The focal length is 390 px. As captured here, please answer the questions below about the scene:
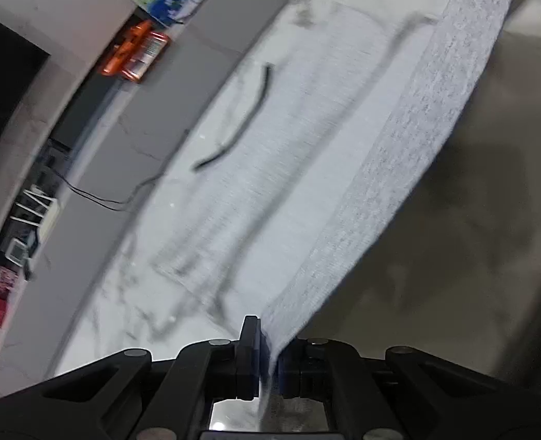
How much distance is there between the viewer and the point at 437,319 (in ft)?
0.844

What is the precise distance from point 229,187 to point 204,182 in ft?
0.203

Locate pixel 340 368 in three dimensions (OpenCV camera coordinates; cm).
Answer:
(1.7, 3.6, 8.8)

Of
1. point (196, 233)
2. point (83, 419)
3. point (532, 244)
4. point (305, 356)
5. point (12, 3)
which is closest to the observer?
point (83, 419)

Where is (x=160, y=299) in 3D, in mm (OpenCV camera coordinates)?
(-144, 103, 488)

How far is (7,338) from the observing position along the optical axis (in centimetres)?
142.9

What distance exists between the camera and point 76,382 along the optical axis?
0.076 metres

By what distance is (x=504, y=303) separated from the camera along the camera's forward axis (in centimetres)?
22.9

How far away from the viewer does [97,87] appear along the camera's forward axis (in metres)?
1.524

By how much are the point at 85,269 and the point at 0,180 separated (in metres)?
0.569

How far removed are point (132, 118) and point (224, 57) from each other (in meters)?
0.464

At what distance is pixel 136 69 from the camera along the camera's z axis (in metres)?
1.367

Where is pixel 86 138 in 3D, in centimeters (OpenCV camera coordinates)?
(-81.6, -36.6, 156.4)

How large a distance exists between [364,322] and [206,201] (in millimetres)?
292

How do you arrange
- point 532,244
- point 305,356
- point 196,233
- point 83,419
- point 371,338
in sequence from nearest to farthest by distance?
1. point 83,419
2. point 305,356
3. point 532,244
4. point 371,338
5. point 196,233

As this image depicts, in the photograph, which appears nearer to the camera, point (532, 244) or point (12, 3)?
point (532, 244)

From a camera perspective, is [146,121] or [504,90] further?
[146,121]

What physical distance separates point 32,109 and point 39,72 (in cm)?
16.3

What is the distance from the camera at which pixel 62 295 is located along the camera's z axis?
1.515m

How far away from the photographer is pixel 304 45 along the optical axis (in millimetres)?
539

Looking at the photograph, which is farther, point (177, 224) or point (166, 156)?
point (166, 156)

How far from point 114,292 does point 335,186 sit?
40.7cm

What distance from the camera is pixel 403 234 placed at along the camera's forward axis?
0.306m
